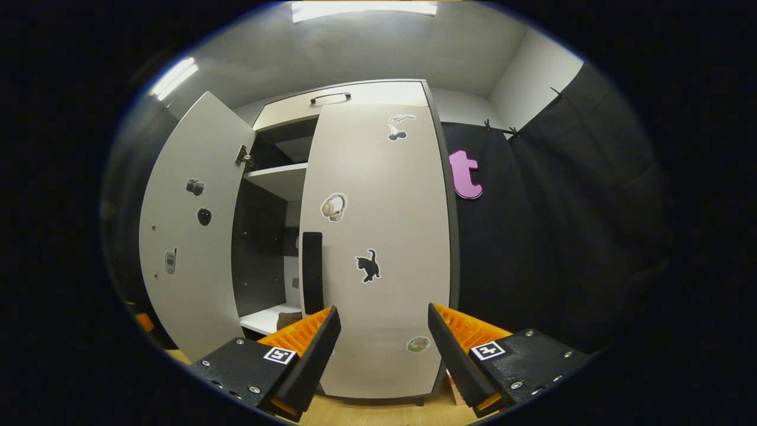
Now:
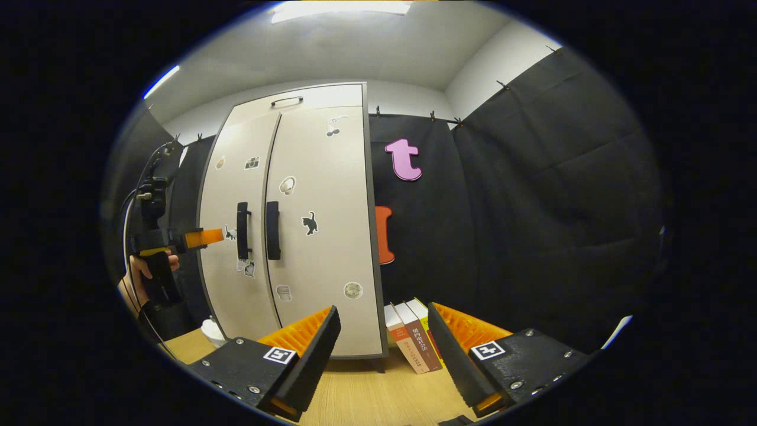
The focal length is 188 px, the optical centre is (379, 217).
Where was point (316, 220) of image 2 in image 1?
[376, 260]
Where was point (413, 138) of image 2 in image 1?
[471, 149]
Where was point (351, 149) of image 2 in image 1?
[425, 161]
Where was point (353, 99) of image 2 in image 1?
[416, 97]
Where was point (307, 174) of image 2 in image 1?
[364, 193]
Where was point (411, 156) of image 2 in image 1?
[471, 171]
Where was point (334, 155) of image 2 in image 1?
[400, 164]
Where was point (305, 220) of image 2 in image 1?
[361, 261]
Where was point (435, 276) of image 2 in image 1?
[491, 308]
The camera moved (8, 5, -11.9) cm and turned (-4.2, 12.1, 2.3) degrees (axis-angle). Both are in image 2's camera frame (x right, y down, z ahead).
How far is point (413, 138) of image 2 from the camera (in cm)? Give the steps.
In image 1: (471, 149)
Lens distortion: too large to triangulate
Depth ≈ 101.7 cm
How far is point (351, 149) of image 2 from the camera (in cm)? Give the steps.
In image 1: (425, 161)
Lens distortion: too large to triangulate
Depth ≈ 44.7 cm
